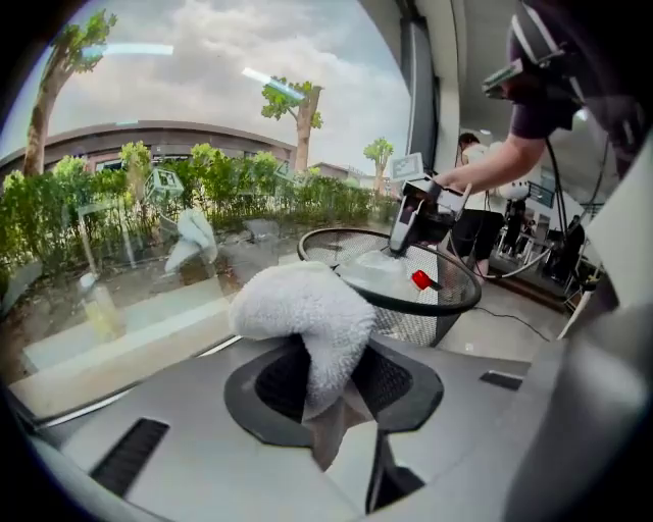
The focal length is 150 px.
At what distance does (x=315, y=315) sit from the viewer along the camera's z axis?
3.22 inches

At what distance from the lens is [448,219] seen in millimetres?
239

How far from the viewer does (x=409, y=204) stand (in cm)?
24.1

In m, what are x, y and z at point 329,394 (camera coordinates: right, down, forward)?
(0.000, 0.088, 0.082)

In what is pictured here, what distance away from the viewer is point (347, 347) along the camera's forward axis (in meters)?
0.080

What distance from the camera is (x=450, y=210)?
8.23 inches

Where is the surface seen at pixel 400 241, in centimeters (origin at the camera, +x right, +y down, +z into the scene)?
(12.5, -3.5, 25.4)

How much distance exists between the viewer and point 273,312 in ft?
0.264

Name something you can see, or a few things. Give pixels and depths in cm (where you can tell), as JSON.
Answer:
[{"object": "cloth", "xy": [305, 312], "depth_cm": 8.2}, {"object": "bin", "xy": [430, 320]}]

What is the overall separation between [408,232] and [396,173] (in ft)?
0.370

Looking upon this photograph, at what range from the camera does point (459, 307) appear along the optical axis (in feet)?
0.392

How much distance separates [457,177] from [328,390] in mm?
342

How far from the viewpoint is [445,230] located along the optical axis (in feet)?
0.829
